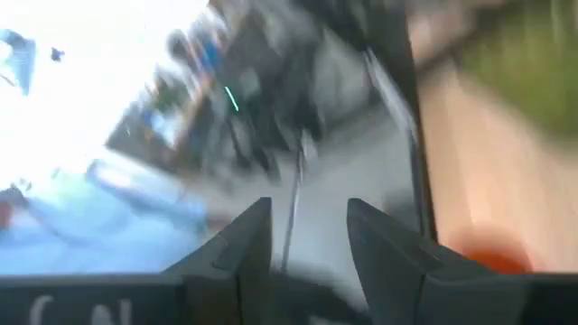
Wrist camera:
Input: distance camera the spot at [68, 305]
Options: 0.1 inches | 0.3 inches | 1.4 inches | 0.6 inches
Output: 1.4 inches
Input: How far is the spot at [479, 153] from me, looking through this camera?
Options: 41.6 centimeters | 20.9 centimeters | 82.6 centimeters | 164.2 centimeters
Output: 41.6 centimeters
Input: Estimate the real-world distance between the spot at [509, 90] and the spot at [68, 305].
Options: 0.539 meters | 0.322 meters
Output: 0.539 meters
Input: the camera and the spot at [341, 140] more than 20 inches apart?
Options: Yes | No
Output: Yes
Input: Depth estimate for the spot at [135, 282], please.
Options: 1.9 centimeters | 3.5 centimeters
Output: 3.5 centimeters
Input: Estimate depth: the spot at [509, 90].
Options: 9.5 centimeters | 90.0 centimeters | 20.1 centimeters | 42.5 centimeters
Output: 42.5 centimeters
